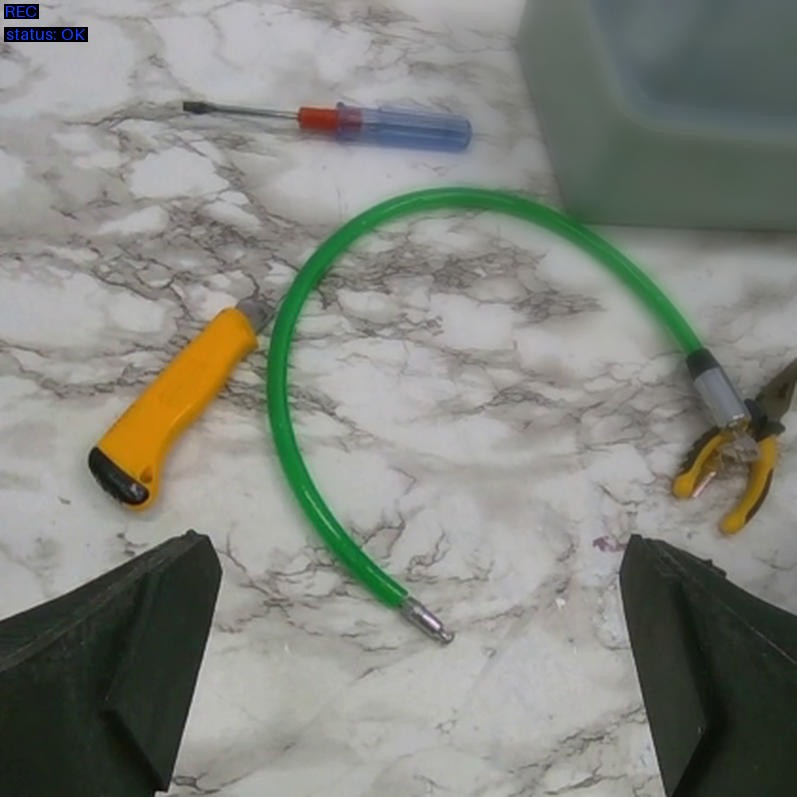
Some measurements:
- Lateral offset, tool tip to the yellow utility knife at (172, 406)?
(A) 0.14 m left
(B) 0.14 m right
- A
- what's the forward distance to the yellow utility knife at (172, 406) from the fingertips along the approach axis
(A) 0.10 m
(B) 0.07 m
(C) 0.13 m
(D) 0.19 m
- D
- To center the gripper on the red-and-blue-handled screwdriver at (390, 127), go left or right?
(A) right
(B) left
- B
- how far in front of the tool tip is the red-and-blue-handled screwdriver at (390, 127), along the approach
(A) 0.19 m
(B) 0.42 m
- B
